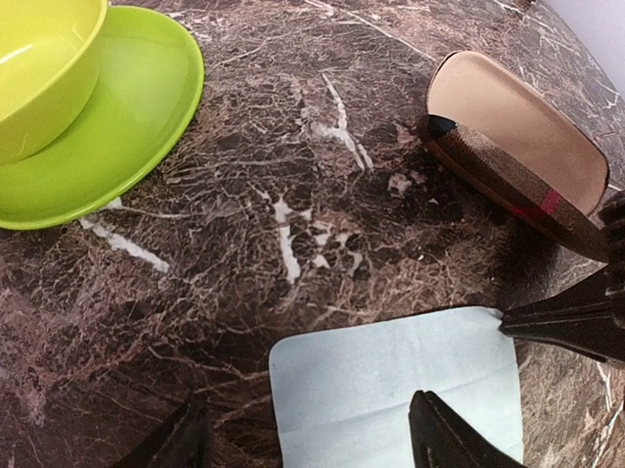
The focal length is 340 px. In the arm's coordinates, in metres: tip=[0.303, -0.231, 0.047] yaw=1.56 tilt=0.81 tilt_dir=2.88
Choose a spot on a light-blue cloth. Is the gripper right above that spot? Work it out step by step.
Light-blue cloth: pixel (346, 382)
Going straight down, the gripper lands at: (288, 398)
Offset right in the picture ~ 0.025 m
Offset up in the picture ~ 0.005 m
Picture right, in the arm's axes = (cos(yaw), sin(yaw)) = (cos(1.56), sin(1.56)) = (0.011, 1.000)
Picture up, in the arm's axes = (-sin(yaw), cos(yaw)) = (-1.000, 0.011)
Move = offset right * picture right + offset up * picture up = 0.025 * (0.011, 1.000) + 0.005 * (-1.000, 0.011) = (-0.005, 0.025) m
Goal = tip + move = (0.303, -0.231) + (-0.005, 0.025) = (0.298, -0.206) m
Length of the move = sqrt((-0.005)**2 + 0.025**2) = 0.025 m
Lined up (within 0.02 m)? 0.025 >= 0.02, so no
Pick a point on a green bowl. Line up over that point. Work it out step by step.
Green bowl: pixel (49, 44)
Going straight down, the gripper lands at: (288, 398)
Offset right in the picture ~ -0.148 m
Offset up in the picture ~ 0.168 m
Picture right, in the arm's axes = (cos(yaw), sin(yaw)) = (cos(1.56), sin(1.56)) = (0.011, 1.000)
Picture up, in the arm's axes = (-sin(yaw), cos(yaw)) = (-1.000, 0.011)
Move = offset right * picture right + offset up * picture up = -0.148 * (0.011, 1.000) + 0.168 * (-1.000, 0.011) = (-0.170, -0.146) m
Goal = tip + move = (0.303, -0.231) + (-0.170, -0.146) = (0.133, -0.377) m
Length of the move = sqrt((-0.170)**2 + (-0.146)**2) = 0.224 m
Lined up to begin with (within 0.02 m)? 0.224 >= 0.02, so no
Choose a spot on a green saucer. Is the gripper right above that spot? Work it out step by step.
Green saucer: pixel (140, 109)
Going straight down, the gripper lands at: (288, 398)
Offset right in the picture ~ -0.079 m
Offset up in the picture ~ 0.130 m
Picture right, in the arm's axes = (cos(yaw), sin(yaw)) = (cos(1.56), sin(1.56)) = (0.011, 1.000)
Picture up, in the arm's axes = (-sin(yaw), cos(yaw)) = (-1.000, 0.011)
Move = offset right * picture right + offset up * picture up = -0.079 * (0.011, 1.000) + 0.130 * (-1.000, 0.011) = (-0.131, -0.078) m
Goal = tip + move = (0.303, -0.231) + (-0.131, -0.078) = (0.172, -0.309) m
Length of the move = sqrt((-0.131)**2 + (-0.078)**2) = 0.152 m
Lined up (within 0.02 m)? 0.152 >= 0.02, so no
